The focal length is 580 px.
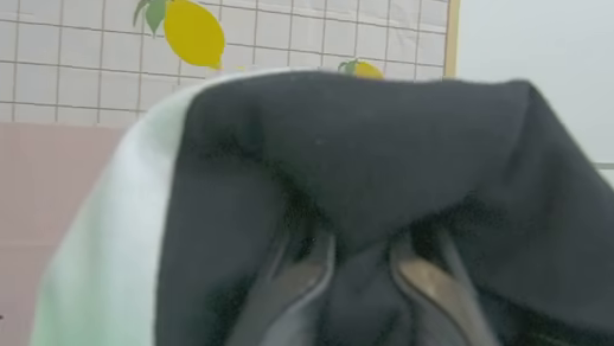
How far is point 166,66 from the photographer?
64.0 centimetres

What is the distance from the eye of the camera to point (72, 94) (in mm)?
620

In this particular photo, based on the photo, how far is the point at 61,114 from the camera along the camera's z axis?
0.619m

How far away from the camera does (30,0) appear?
60.3 centimetres

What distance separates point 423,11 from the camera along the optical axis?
697 mm

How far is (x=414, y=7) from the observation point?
0.694 m
